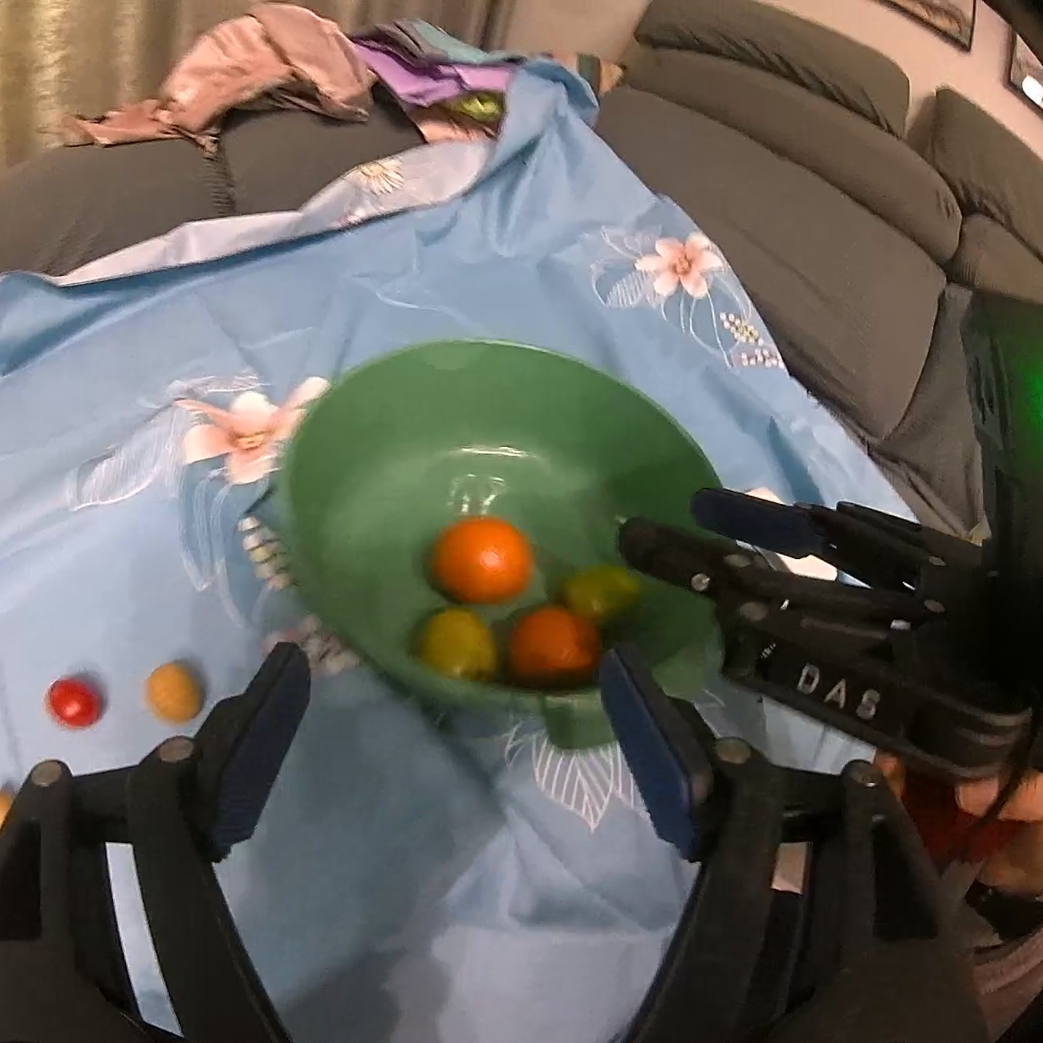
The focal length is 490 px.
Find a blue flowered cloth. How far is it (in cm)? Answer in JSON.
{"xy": [47, 465], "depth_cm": 24.7}
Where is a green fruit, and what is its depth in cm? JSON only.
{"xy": [457, 643], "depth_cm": 20.4}
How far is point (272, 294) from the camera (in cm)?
41.1
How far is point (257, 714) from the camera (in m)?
0.078
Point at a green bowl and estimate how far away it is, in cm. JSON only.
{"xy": [430, 436], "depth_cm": 28.3}
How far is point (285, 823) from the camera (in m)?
0.168
